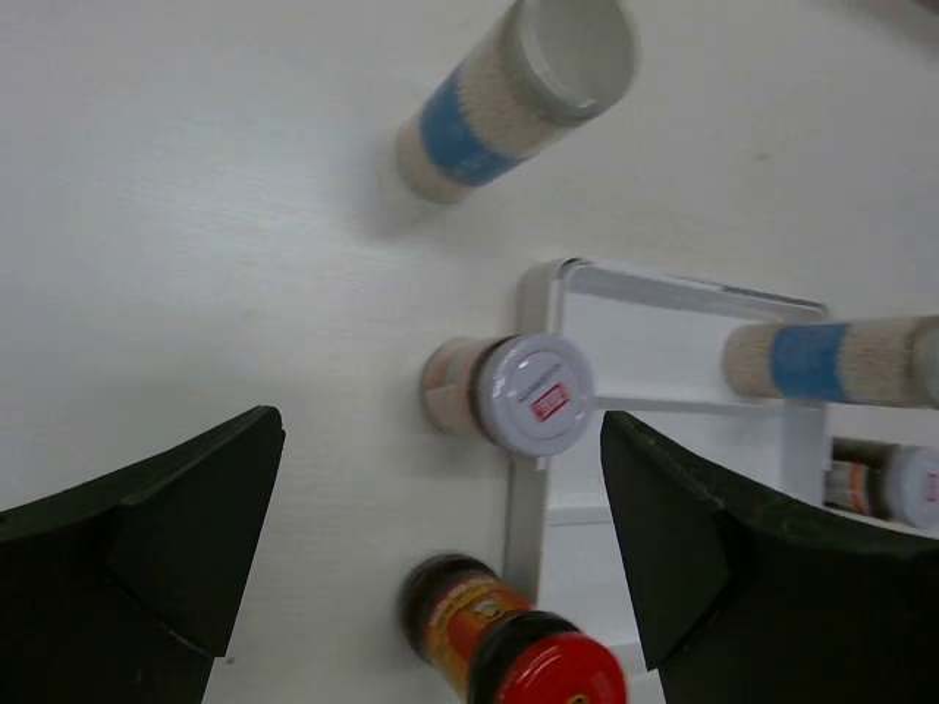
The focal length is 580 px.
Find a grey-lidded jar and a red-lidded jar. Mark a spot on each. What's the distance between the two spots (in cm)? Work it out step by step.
Grey-lidded jar: at (552, 66), depth ≈ 22.4 cm
Red-lidded jar: at (503, 651), depth ≈ 25.0 cm
Offset in the image plane ≈ 24.3 cm
Depth offset = 25.0 - 22.4 = 2.6 cm
Total distance = √(offset in the image plane² + depth offset²) = √(24.3² + 2.6²) = 24.4 cm
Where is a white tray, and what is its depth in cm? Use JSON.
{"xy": [650, 330], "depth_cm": 42.9}
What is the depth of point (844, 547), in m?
0.06
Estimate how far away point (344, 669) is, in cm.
33.6
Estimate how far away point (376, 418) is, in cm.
34.6
